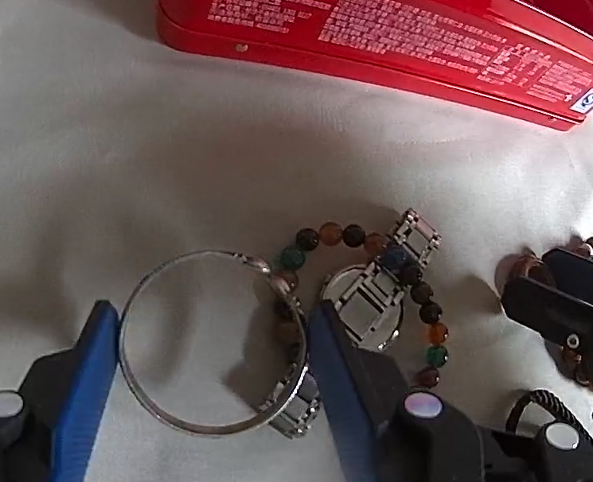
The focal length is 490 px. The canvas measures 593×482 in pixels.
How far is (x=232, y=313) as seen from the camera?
0.489 feet

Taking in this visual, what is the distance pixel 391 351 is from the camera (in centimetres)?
16.5

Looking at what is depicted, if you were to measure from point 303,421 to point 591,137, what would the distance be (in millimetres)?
254

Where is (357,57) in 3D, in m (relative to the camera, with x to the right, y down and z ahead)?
(0.027, -0.074, 0.191)

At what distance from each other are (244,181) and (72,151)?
59 millimetres

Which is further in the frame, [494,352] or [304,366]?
[494,352]

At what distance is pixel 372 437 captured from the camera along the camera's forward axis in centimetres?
7.6

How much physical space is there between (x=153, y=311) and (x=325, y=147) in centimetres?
9.0

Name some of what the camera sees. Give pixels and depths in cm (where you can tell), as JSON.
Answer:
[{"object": "coloured bead bracelet", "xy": [431, 333]}, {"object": "metal watch", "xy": [360, 309], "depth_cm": 15.8}, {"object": "silver bangle", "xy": [149, 374]}]

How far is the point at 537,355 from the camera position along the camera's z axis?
0.621 feet

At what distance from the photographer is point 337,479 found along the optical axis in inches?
5.59

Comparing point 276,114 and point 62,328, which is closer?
point 62,328

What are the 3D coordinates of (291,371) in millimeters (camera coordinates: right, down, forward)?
(-1, 40, 148)

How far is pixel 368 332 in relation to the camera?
158mm

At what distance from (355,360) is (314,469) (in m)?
0.067

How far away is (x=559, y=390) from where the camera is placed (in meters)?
0.188

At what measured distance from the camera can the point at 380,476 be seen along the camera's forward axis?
0.069m

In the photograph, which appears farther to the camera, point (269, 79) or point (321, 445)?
point (269, 79)
